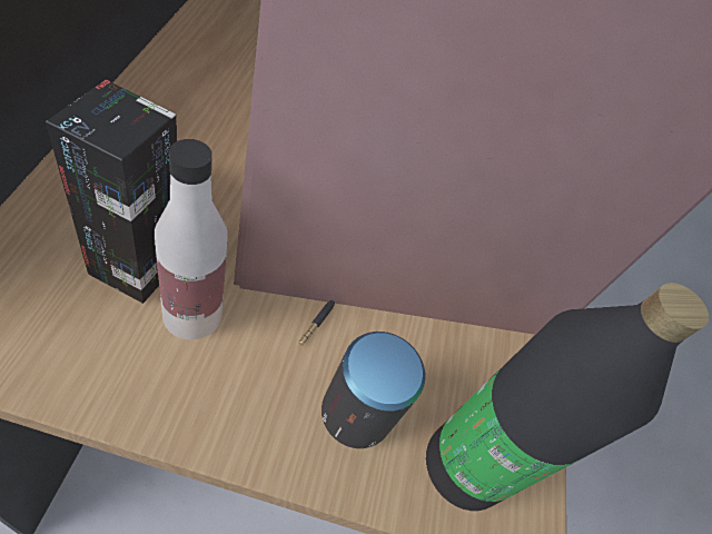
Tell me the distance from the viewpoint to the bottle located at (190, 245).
442 millimetres

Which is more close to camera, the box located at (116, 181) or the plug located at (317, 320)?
The box

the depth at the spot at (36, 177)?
630 millimetres

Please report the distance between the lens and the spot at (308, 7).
346 millimetres

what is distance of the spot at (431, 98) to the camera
398 millimetres

